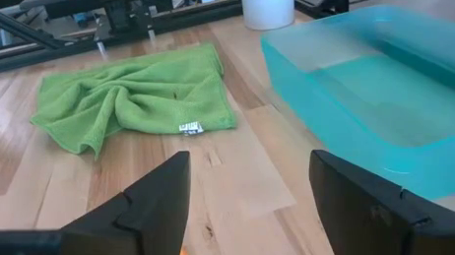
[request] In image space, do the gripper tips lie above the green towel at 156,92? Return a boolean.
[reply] false
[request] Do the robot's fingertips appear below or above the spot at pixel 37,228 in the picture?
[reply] above
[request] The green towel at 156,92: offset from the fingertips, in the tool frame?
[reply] left by 9.9 cm / down by 8.5 cm / forward by 33.7 cm
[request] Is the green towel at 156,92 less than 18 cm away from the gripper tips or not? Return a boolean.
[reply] false
